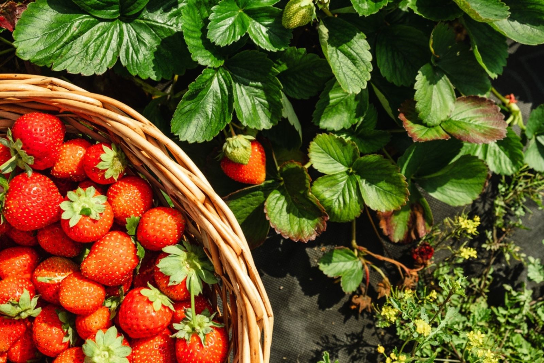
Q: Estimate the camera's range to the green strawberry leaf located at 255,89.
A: about 48.7 centimeters
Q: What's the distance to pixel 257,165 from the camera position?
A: about 50.6 centimeters
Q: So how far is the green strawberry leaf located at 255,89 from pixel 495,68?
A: about 21.1 centimeters
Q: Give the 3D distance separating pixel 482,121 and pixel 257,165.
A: about 19.9 centimeters
